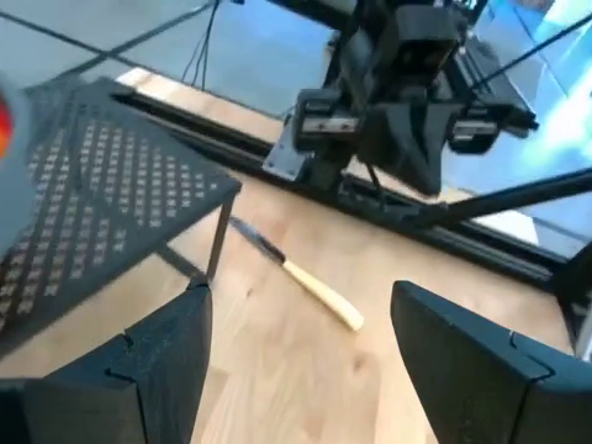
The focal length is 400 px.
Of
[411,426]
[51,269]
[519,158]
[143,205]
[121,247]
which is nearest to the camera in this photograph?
[51,269]

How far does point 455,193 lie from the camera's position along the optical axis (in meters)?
0.660

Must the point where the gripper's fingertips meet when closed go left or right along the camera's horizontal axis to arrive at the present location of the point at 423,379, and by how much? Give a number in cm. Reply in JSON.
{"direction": "right", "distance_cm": 2.7}

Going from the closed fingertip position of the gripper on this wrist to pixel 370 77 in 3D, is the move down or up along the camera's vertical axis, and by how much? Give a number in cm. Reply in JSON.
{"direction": "up", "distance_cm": 14.3}

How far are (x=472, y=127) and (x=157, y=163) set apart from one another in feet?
0.911

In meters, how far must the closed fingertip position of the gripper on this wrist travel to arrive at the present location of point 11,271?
0.196

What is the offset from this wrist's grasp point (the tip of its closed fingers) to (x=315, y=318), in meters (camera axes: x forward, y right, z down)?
(0.314, 0.018, 0.082)

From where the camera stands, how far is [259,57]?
285.4 cm

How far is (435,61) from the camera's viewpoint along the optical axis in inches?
12.96

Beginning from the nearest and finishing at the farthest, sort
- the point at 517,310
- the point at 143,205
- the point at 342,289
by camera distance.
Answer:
the point at 143,205 < the point at 342,289 < the point at 517,310

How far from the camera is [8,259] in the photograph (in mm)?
221

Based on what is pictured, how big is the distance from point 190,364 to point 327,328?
351mm

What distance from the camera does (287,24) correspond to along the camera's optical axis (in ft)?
10.328

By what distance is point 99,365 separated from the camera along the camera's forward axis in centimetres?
6.0

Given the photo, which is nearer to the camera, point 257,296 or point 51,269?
point 51,269

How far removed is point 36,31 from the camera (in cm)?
237.0

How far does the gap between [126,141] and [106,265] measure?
137mm

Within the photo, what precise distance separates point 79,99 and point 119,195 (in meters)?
0.141

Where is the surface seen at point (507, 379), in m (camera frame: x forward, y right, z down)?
(0.065, 0.033, 0.025)

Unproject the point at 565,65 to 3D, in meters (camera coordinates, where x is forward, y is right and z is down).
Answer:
(4.104, 2.618, -1.522)

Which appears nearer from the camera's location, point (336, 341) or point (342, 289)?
point (336, 341)

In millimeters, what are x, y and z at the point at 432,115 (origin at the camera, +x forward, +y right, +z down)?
(326, 107, -85)

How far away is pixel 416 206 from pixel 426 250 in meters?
0.064

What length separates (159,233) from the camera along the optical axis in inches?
10.62

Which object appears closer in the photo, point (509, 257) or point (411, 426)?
point (411, 426)

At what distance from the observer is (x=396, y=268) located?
0.517m

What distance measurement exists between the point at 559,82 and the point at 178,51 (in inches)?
138.51
